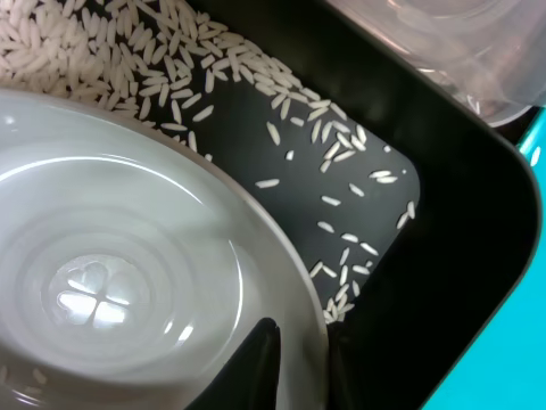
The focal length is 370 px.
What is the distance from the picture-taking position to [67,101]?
0.328ft

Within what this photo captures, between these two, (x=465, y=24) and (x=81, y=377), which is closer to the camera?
(x=465, y=24)

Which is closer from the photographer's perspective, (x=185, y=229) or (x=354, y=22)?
(x=354, y=22)

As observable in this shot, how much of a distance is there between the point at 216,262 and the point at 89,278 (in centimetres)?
3.8

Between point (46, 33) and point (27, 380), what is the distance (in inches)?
4.12

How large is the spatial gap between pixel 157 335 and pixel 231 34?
0.311 ft

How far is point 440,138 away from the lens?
0.297 feet

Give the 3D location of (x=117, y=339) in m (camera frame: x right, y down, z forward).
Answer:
(-0.049, 0.043, 0.122)

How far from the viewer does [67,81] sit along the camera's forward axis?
4.14 inches

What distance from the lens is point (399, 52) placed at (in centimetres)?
10.5

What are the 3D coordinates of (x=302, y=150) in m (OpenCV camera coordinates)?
(0.009, -0.017, 0.114)

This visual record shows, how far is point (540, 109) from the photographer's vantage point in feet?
0.370

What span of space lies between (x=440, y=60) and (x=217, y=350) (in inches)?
4.50

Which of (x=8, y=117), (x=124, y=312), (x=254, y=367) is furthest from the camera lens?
(x=124, y=312)

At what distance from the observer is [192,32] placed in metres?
0.104

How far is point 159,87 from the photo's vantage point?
0.107 meters

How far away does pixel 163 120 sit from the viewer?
110mm

